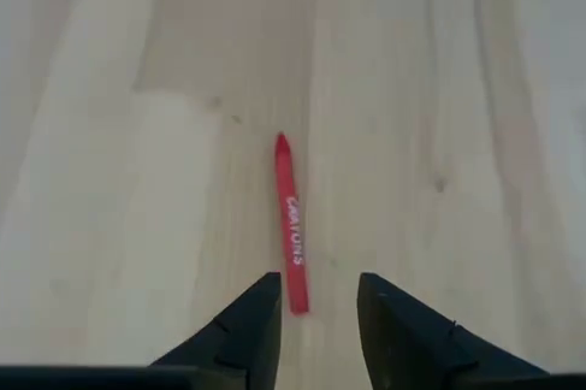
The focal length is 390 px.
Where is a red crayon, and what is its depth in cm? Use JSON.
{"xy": [289, 229], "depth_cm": 18.1}
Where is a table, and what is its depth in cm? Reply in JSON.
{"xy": [521, 181], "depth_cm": 19.4}
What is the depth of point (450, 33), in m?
0.23
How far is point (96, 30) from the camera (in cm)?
22.4
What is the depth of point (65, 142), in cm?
19.8
